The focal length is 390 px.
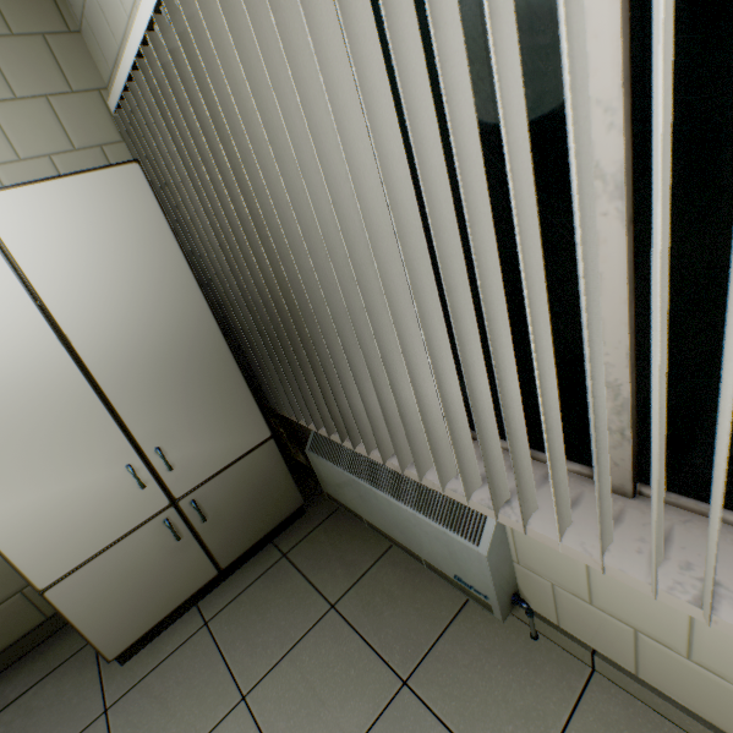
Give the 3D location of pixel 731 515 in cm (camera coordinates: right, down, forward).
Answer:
(89, 37, 96)

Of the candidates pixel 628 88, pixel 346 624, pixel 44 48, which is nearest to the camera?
pixel 628 88

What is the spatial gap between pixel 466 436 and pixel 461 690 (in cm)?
102

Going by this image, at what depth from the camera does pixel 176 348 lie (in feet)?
6.17

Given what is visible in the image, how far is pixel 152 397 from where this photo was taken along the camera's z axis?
6.04ft

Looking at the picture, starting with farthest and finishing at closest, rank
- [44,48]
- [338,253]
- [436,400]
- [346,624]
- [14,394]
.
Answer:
[44,48]
[346,624]
[14,394]
[436,400]
[338,253]

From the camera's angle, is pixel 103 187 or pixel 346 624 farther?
pixel 346 624

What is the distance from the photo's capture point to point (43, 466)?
5.30 ft

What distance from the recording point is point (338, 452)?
204 centimetres

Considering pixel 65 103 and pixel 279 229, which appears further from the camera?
pixel 65 103

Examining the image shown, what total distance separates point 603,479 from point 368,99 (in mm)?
985

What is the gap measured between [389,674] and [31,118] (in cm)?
306

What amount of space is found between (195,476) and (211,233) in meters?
1.21

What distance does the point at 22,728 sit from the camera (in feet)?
5.97

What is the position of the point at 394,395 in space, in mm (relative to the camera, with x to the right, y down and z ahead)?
(90, 95, 1259)

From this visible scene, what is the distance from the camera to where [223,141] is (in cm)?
129

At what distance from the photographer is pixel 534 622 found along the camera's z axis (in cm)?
153

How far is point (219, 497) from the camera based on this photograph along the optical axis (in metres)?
2.11

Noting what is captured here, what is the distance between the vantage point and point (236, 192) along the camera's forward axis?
1443 mm

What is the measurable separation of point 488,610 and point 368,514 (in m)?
0.69

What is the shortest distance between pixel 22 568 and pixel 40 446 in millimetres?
523

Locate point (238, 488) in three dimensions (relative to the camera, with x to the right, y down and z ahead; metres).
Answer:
(-0.72, 0.68, 2.18)
